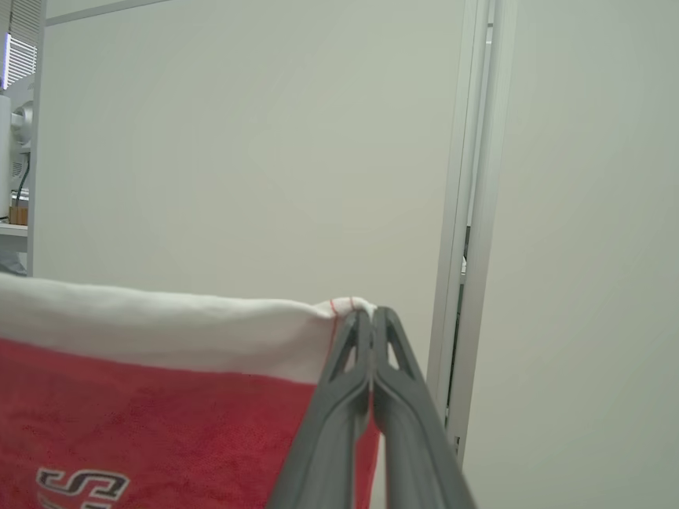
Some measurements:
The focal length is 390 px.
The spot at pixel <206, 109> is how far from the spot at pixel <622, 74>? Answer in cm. 72.2 centimetres
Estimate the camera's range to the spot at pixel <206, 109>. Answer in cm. 81.3 centimetres
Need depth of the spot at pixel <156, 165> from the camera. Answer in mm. 865 millimetres
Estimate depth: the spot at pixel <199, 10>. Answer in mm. 824 millimetres
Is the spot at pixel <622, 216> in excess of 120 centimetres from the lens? No
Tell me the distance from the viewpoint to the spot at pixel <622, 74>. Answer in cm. 52.7 centimetres
